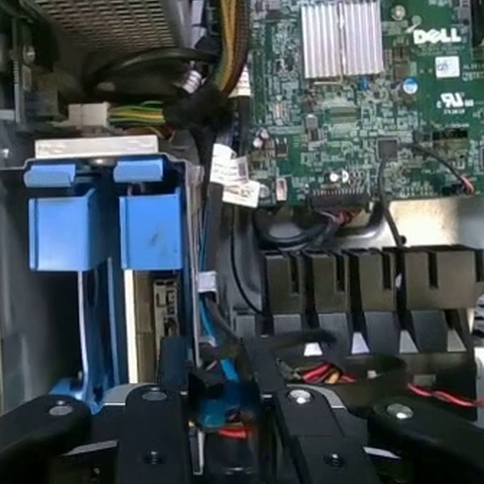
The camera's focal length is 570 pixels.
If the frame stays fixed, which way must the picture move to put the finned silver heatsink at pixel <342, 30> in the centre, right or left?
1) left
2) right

1)

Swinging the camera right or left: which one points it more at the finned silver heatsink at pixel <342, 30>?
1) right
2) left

1)

